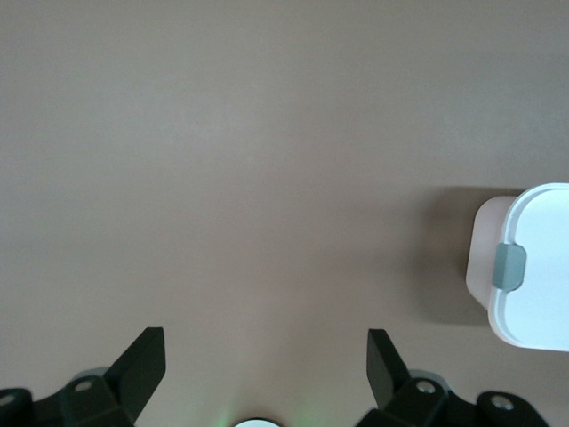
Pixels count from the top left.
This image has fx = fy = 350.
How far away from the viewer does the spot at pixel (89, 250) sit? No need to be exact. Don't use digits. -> Sixty-six centimetres.
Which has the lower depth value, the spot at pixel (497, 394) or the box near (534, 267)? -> The spot at pixel (497, 394).
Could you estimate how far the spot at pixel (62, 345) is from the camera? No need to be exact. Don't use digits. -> Sixty-nine centimetres.
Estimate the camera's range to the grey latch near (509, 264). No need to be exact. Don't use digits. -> Forty-seven centimetres.
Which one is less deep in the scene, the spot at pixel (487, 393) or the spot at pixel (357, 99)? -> The spot at pixel (487, 393).
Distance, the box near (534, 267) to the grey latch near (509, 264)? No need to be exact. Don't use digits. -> Four centimetres.
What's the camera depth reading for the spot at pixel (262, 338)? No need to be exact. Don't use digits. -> Sixty-eight centimetres.
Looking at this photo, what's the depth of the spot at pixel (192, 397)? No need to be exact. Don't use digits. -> Seventy-one centimetres.
